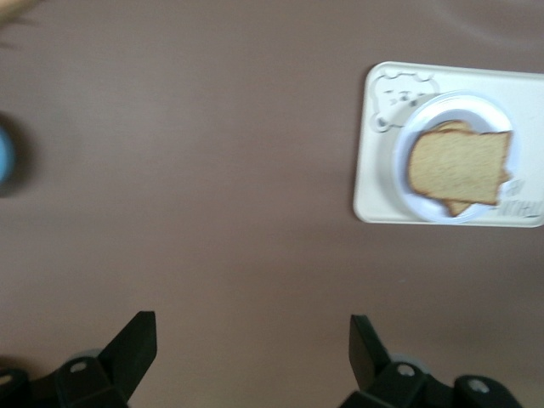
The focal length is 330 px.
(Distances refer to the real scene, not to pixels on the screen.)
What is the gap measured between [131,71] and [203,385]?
561mm

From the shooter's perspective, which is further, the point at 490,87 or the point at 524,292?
the point at 524,292

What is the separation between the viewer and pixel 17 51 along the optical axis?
484 mm

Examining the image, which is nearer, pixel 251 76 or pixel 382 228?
pixel 251 76

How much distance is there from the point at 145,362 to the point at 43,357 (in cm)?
59.3

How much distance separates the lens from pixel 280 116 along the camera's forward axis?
537 millimetres

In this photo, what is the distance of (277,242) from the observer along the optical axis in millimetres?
576

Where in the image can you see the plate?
(450, 106)

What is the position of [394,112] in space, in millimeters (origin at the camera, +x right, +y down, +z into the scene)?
(202, -160, 552)

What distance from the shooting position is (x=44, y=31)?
0.482m

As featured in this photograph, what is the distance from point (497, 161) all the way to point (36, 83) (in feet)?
2.331

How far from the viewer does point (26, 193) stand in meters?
0.522

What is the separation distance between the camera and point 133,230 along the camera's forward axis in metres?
0.549

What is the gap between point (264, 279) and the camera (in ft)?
1.926

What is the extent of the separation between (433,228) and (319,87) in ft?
1.064

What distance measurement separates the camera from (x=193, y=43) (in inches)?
19.85

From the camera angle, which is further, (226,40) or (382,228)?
(382,228)

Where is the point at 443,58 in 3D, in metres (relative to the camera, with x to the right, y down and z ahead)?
(0.280, -0.249, 0.543)

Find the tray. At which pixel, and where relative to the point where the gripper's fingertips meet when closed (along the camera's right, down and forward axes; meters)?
(377,183), offset (0.190, -0.105, 0.408)
